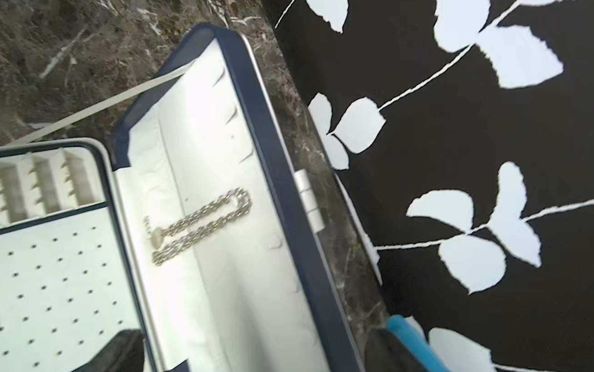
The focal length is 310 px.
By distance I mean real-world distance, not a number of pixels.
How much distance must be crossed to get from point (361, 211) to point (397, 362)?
18.51 inches

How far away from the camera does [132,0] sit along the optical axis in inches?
14.96

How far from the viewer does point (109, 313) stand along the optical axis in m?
0.23

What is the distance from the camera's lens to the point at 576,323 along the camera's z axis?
39.4 cm

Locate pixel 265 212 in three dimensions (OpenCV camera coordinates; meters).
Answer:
(-0.020, 0.015, 0.184)

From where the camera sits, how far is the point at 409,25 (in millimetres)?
421

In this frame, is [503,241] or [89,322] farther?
[503,241]

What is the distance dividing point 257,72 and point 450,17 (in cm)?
31.4

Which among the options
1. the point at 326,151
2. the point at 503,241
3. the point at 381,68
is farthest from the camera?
the point at 326,151

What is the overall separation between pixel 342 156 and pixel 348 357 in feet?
1.30

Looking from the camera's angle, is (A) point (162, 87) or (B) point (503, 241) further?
(B) point (503, 241)

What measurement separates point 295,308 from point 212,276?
79mm

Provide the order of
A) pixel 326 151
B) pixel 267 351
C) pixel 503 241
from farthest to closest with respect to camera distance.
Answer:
pixel 326 151 > pixel 503 241 > pixel 267 351

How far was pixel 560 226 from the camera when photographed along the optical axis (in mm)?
378

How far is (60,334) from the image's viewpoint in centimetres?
20.5

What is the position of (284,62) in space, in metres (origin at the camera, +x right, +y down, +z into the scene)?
(-0.024, -0.205, 0.535)

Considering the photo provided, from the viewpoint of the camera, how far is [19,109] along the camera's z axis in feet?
0.89

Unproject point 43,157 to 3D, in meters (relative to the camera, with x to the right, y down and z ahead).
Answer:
(-0.209, -0.021, 0.222)

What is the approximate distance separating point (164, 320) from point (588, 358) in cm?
45.3

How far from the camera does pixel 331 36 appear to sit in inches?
19.62

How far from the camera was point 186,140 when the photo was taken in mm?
223

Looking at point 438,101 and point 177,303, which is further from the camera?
point 438,101

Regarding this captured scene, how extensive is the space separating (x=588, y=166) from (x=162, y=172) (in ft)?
1.35
